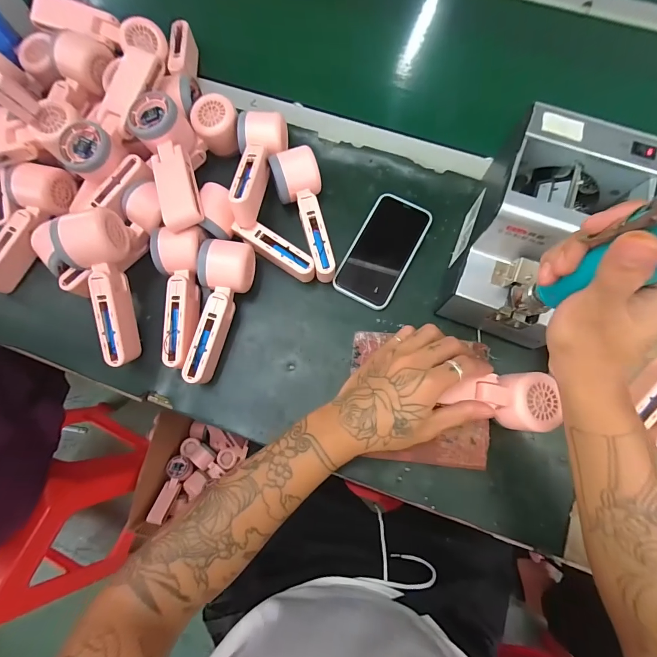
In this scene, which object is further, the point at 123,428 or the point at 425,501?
the point at 123,428

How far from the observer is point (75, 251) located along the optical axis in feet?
1.20

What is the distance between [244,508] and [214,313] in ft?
0.67

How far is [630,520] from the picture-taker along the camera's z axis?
264 mm

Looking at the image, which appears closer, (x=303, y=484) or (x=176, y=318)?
(x=303, y=484)

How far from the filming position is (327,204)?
0.47m

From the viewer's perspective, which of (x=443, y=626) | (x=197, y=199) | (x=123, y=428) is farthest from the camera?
(x=123, y=428)

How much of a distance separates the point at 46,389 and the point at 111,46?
62.3 centimetres

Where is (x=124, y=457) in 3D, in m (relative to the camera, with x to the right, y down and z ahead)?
(-0.482, 0.304, 0.838)

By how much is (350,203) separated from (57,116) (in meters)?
0.36

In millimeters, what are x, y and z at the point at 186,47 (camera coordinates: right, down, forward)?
(-194, -384, 485)

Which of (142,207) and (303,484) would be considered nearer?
(303,484)

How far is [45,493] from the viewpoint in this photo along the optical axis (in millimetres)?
642

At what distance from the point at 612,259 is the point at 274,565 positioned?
514 mm

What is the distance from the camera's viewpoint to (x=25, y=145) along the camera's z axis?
41.5 centimetres

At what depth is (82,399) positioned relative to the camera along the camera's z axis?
45.33 inches

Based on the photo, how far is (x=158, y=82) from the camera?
0.43 m

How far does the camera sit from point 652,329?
0.712ft

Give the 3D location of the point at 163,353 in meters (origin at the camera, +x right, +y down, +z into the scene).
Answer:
(-0.180, 0.027, 0.388)

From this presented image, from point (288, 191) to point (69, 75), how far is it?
0.32 m

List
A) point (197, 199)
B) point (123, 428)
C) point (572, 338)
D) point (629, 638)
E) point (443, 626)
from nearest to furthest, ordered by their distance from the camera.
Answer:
point (572, 338), point (629, 638), point (197, 199), point (443, 626), point (123, 428)

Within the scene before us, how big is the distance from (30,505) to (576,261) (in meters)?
0.85

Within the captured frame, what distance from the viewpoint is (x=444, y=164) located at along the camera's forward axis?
1.524 ft
